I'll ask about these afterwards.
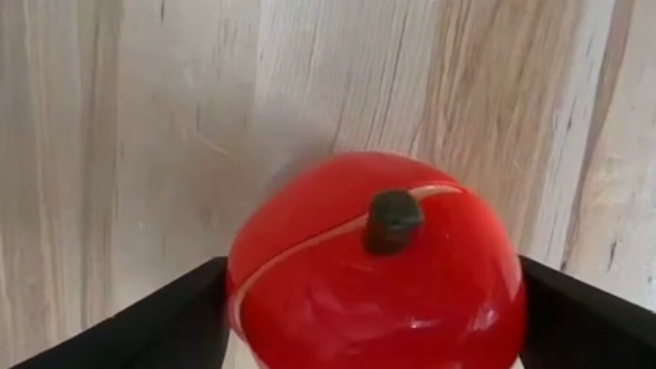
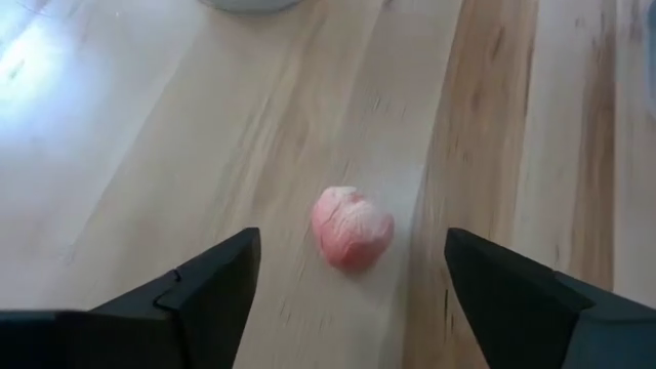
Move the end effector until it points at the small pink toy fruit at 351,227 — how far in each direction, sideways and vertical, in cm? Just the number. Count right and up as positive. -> [-0.3, +0.2]
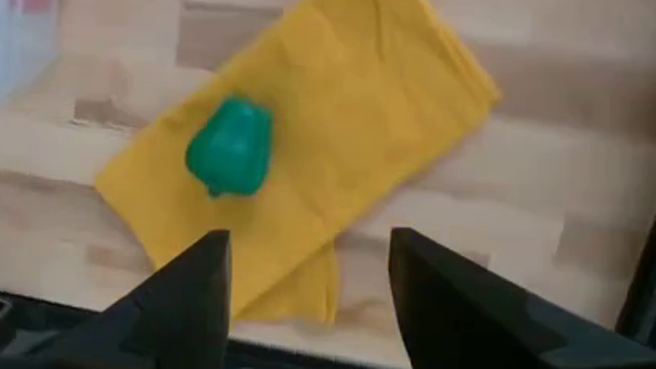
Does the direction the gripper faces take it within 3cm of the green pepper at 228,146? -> No.
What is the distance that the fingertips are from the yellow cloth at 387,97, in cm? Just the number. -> 20.8
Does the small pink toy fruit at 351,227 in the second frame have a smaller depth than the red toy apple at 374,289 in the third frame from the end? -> No.
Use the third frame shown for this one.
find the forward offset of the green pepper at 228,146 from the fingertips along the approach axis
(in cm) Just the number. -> 17.1
